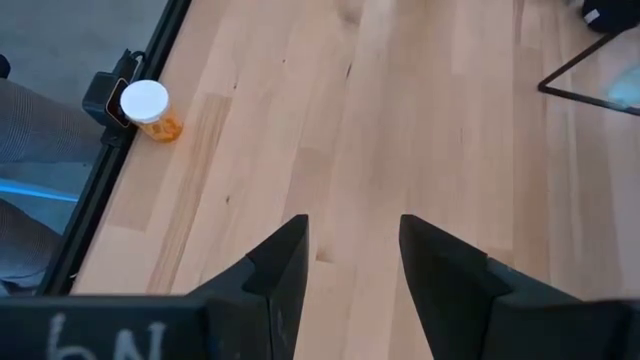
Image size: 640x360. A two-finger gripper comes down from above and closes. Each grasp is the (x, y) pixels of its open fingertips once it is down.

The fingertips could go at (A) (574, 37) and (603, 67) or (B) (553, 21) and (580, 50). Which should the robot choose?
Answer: A

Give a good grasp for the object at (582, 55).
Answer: [[580, 43], [597, 60]]

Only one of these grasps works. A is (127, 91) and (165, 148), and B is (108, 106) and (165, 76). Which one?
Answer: A

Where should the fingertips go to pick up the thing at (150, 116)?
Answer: [[125, 131], [182, 99]]

